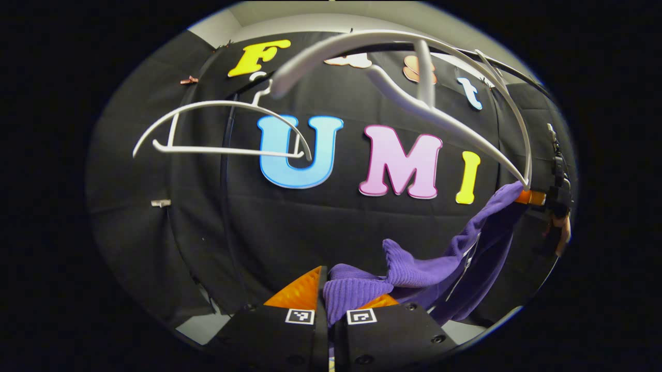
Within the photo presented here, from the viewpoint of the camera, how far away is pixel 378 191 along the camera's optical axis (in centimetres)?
60.8

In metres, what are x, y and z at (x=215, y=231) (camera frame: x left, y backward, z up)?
(0.532, -0.608, -0.227)

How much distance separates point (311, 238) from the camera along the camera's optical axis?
0.608m

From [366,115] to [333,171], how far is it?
28.2 cm

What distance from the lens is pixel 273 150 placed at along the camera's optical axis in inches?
22.61

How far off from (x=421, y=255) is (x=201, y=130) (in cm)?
124.0

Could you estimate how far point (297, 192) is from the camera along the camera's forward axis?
1.933 ft

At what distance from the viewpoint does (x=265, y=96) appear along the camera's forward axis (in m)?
0.548

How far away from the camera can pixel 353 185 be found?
59.6 cm

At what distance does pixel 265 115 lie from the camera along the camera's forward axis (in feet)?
1.822

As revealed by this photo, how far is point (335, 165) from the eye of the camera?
586 mm

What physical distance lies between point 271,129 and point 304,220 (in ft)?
1.352

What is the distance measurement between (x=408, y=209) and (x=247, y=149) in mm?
704

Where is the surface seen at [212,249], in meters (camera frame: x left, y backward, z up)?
(0.584, -0.613, -0.341)
